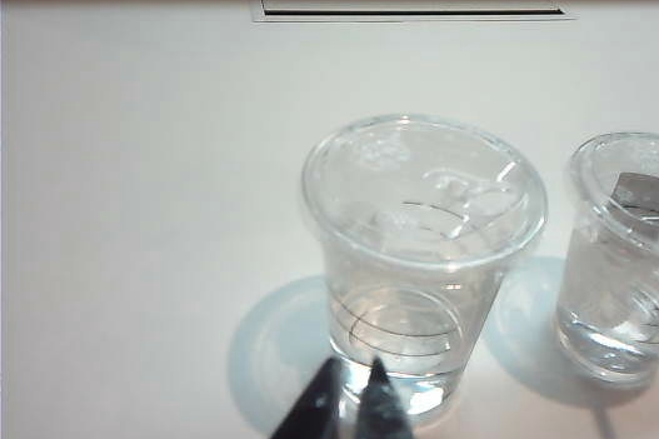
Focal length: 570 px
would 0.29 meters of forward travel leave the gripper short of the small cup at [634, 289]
No

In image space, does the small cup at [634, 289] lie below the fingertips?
No

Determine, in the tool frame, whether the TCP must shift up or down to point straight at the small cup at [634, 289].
Down

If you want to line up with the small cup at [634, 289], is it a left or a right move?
Right

